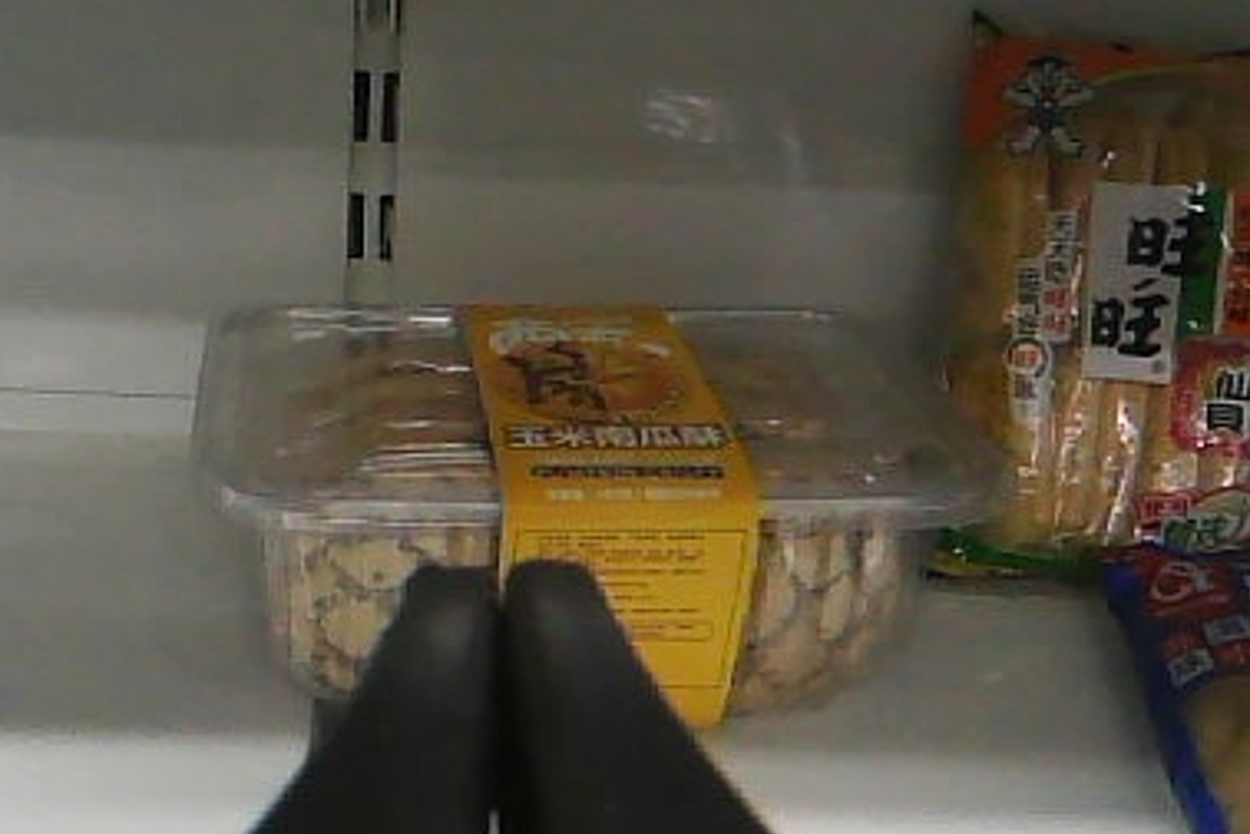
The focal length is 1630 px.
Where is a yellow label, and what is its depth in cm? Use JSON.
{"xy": [626, 478], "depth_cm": 45.4}
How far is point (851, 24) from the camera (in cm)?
62.0
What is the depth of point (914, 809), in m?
0.468
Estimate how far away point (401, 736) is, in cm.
9.0
